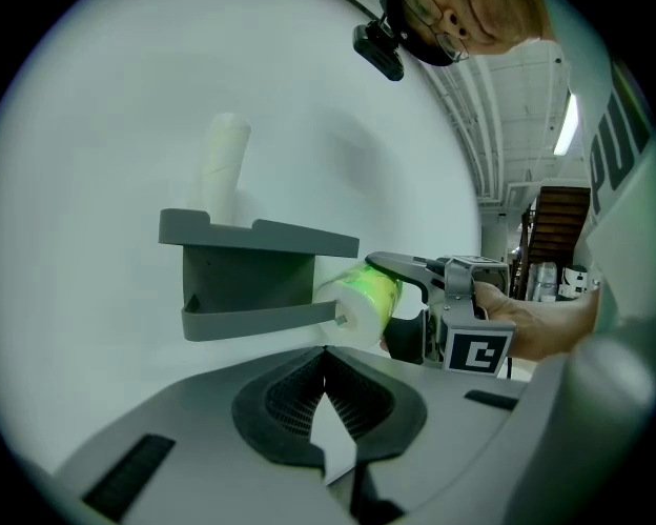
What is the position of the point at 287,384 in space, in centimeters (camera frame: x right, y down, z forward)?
(-1.9, 5.9, 6.4)

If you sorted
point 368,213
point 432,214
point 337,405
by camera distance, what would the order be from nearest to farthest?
point 337,405, point 368,213, point 432,214

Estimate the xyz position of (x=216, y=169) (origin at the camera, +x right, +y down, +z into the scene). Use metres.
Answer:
(-0.081, -0.068, 0.092)

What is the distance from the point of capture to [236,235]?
0.290ft

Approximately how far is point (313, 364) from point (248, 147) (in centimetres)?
23.6

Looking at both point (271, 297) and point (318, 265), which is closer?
point (271, 297)

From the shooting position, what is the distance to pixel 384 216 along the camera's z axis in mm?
328

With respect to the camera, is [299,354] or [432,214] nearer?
[299,354]

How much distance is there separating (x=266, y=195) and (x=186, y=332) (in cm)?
16.8

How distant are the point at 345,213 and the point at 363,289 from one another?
0.497 ft

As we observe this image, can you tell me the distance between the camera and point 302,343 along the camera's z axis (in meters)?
0.230

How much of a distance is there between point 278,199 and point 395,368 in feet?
0.685

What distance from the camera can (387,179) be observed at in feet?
1.083

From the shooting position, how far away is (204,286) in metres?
0.148

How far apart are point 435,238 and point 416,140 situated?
14.43 inches

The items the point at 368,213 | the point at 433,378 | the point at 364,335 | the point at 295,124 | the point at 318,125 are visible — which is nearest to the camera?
the point at 433,378

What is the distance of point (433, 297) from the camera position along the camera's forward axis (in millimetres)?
154

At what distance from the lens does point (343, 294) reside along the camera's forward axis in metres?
0.168

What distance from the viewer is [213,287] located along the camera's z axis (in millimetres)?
155

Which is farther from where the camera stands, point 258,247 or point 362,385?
point 258,247

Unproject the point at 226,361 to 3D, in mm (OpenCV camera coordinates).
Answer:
(-130, 126, 162)

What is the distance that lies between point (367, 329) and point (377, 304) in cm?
3.2

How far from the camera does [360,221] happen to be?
28.4cm
